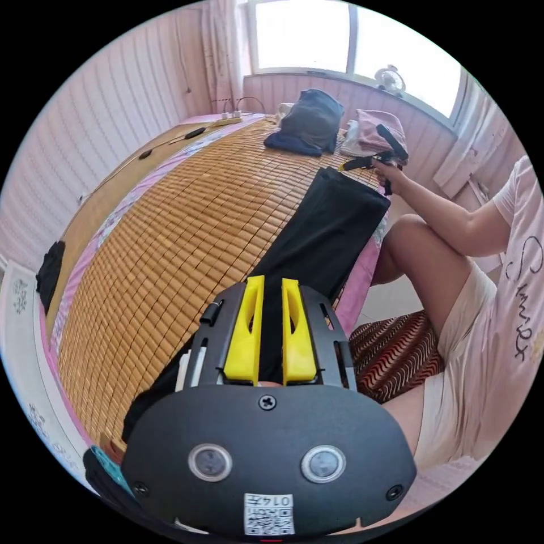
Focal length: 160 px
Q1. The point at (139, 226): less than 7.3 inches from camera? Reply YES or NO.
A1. NO.

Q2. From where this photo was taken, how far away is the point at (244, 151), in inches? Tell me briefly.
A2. The camera sees the point at (244, 151) at a depth of 21.9 inches.

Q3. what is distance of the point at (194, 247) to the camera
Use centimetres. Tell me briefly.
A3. The camera sees the point at (194, 247) at a depth of 37.4 centimetres.

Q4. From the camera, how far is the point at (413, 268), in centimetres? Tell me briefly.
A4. The distance between the lens and the point at (413, 268) is 33.5 centimetres.

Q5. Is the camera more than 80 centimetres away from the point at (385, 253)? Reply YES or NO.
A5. NO.

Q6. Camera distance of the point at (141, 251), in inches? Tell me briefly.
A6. The camera is separated from the point at (141, 251) by 14.8 inches.

